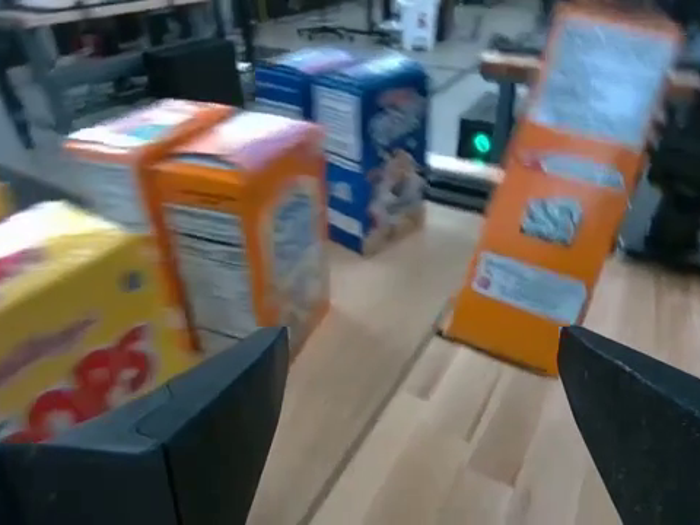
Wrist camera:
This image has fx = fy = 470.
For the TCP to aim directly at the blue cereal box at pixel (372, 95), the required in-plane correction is 0.02 m left and 0.06 m up.
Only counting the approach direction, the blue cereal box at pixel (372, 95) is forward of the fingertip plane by 0.21 m.
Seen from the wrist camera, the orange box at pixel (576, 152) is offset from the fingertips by 0.05 m right.
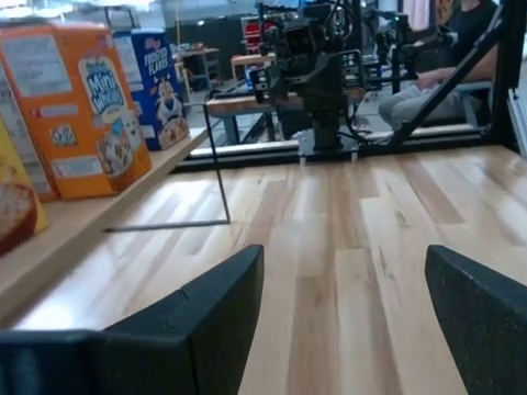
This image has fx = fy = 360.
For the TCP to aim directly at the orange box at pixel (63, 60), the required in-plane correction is 0.18 m left and 0.06 m up.
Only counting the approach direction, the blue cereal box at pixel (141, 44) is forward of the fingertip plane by 0.29 m.
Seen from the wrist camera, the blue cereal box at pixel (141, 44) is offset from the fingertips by 0.19 m left.
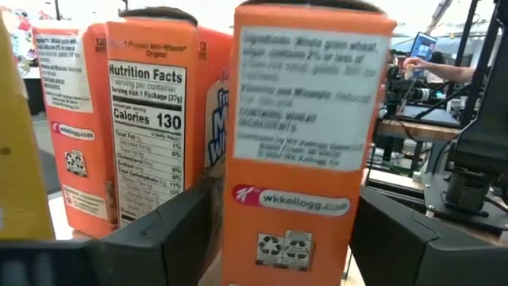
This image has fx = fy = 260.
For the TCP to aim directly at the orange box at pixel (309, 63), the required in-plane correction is 0.00 m right and 0.05 m up.
